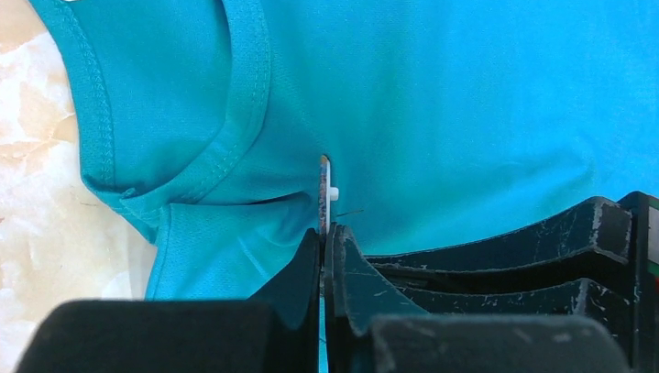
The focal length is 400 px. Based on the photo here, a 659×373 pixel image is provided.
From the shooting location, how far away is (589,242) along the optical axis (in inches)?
4.29

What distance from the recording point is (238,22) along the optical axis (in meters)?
0.164

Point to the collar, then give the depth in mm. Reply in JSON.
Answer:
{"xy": [247, 103], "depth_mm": 172}

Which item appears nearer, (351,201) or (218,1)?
(218,1)

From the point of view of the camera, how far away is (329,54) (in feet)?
0.609

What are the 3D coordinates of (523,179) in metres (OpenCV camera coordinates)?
(0.113, -0.004, 0.228)

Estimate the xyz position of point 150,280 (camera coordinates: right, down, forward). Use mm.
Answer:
(-80, 42, 177)

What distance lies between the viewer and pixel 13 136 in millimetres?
151

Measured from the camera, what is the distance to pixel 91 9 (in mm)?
150

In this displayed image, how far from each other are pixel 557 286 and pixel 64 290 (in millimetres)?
187

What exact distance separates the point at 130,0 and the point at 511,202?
0.214m

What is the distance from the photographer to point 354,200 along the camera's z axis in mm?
209

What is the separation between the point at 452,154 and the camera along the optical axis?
0.219 meters

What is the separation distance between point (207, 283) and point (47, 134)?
0.090m

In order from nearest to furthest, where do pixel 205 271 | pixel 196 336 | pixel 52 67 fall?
1. pixel 196 336
2. pixel 52 67
3. pixel 205 271

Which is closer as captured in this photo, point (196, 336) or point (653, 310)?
point (196, 336)

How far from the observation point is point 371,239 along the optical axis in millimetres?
216

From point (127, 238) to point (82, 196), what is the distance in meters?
0.026
